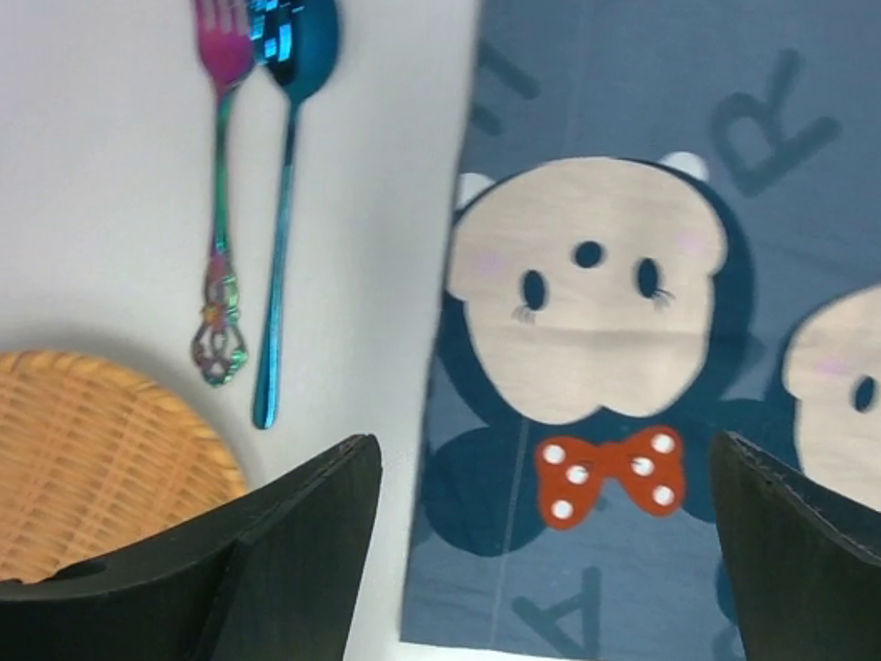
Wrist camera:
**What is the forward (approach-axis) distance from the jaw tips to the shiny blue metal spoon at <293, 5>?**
21.6cm

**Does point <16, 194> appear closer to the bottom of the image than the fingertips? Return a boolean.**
False

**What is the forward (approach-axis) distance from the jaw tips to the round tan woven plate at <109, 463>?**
7.8cm

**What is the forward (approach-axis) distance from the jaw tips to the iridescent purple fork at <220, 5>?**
21.7cm

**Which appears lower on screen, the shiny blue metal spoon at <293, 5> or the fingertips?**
The fingertips

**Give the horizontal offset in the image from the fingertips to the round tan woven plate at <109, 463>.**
Left 20.6cm

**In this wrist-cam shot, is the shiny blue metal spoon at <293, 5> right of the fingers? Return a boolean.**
False

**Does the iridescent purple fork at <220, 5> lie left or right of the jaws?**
Left

